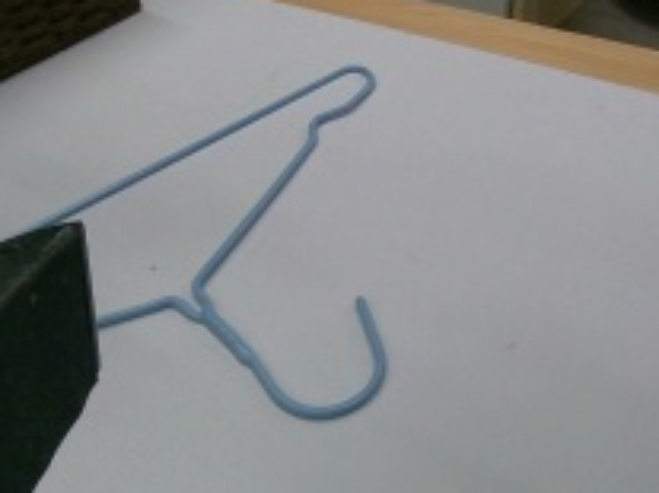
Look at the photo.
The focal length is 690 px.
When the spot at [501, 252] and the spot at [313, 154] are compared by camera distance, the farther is the spot at [313, 154].
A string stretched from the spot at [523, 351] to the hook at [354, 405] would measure 71 mm.
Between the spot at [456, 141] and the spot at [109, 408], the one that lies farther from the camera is the spot at [456, 141].
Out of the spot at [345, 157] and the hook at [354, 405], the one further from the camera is the spot at [345, 157].
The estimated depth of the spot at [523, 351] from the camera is 274 mm.
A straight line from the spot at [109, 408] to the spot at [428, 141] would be 219 mm long.
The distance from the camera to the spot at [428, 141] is 387 mm.
